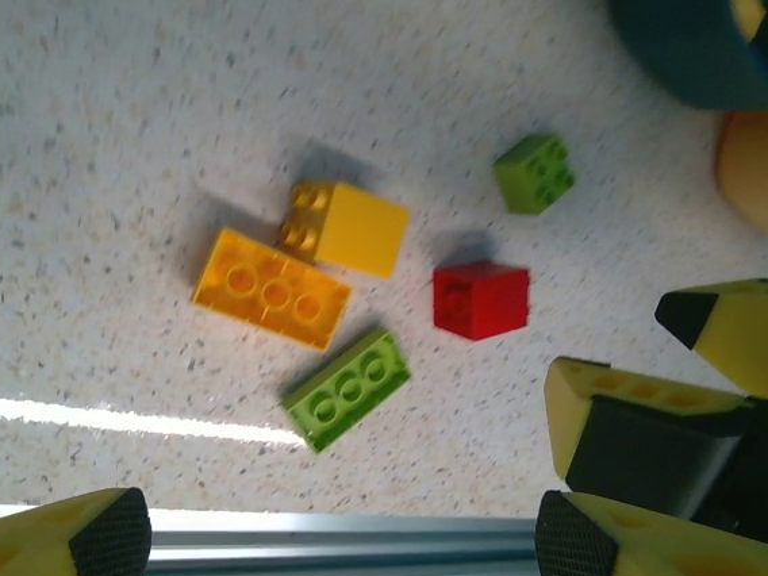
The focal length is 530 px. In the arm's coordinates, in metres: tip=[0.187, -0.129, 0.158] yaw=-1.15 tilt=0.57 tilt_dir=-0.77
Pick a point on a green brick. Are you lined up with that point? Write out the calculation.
Green brick: pixel (349, 388)
Where the gripper would land: (160, 325)
Error right in the picture ≈ 0.085 m
Error up in the picture ≈ -0.042 m
Picture right, in the arm's axes = (cos(yaw), sin(yaw)) = (cos(-1.15), sin(-1.15)) = (0.408, -0.913)
Picture up, in the arm's axes = (-sin(yaw), cos(yaw)) = (0.913, 0.408)
Move = error right × picture right + error up × picture up = 0.085 × (0.408, -0.913) + (-0.042) × (0.913, 0.408) = (-0.004, -0.095) m
Goal = tip + move = (0.187, -0.129) + (-0.004, -0.095) = (0.183, -0.224) m
Length of the move = √((-0.004)² + (-0.095)²) = 0.095 m
Lined up (within 0.02 m)? 0.095 ≥ 0.02, so no
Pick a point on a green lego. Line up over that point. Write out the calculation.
Green lego: pixel (534, 176)
Where the gripper would land: (160, 325)
Error right in the picture ≈ 0.183 m
Error up in the picture ≈ 0.059 m
Picture right, in the arm's axes = (cos(yaw), sin(yaw)) = (cos(-1.15), sin(-1.15)) = (0.408, -0.913)
Picture up, in the arm's axes = (-sin(yaw), cos(yaw)) = (0.913, 0.408)
Move = error right × picture right + error up × picture up = 0.183 × (0.408, -0.913) + 0.059 × (0.913, 0.408) = (0.129, -0.143) m
Goal = tip + move = (0.187, -0.129) + (0.129, -0.143) = (0.316, -0.272) m
Length of the move = √(0.129² + (-0.143)²) = 0.193 m
Already lined up (within 0.02 m)? 0.193 ≥ 0.02, so no
